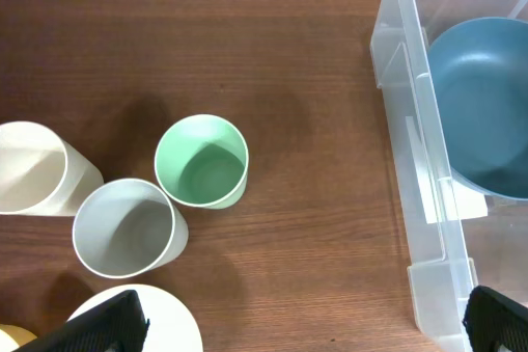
**Question:** Which lateral direction increases the gripper's distance from the green cup?
**Answer:** Right

**Question:** Is advancing the gripper 5 in enough to take its fingertips past the green cup? True or false?
**Answer:** False

**Question:** The blue bowl at (521, 102) is the destination. Which way should the green cup be pushed: left or right?
**Answer:** Right

**Question:** Moving 9 in along the pointing direction, do the gripper's fingertips overshoot the blue bowl at (521, 102)? True or false?
**Answer:** False

